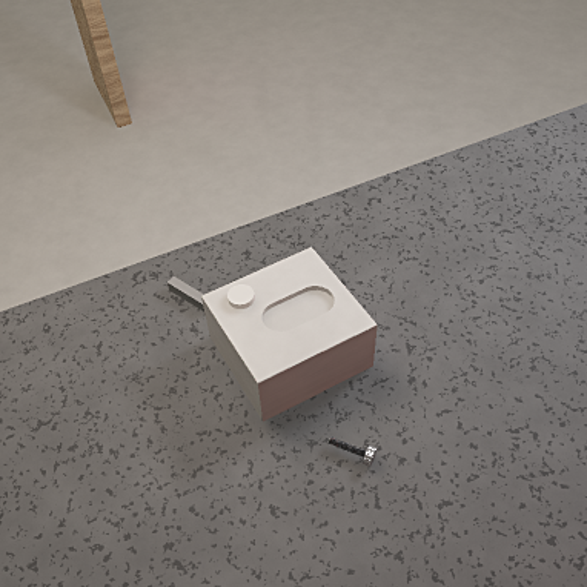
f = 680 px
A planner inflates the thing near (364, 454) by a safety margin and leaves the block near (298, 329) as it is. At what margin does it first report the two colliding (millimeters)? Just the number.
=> 56
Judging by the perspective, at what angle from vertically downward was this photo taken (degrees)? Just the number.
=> 41
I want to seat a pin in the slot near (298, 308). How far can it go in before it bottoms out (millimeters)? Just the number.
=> 7
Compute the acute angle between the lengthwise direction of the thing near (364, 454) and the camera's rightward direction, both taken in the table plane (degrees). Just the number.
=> 25
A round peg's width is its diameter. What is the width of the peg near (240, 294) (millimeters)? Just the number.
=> 28
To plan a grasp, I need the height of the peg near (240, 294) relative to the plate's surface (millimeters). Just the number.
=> 7
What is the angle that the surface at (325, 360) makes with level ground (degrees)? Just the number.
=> 89
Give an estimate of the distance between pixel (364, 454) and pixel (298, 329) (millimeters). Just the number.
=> 139
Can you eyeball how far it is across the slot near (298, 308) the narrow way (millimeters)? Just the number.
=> 40
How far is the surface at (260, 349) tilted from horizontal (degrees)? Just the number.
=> 0
